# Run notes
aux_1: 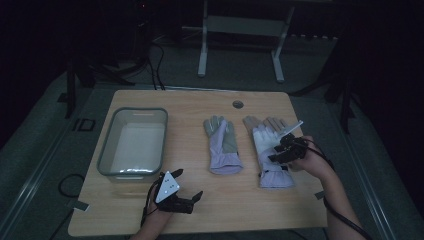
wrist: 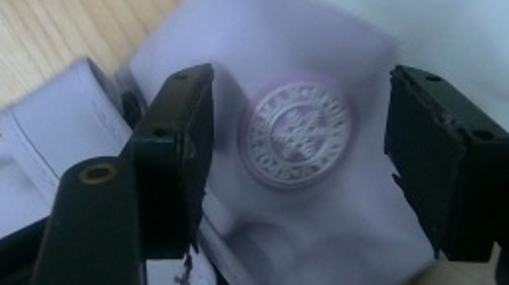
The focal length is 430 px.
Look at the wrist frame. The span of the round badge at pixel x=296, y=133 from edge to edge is 26mm.
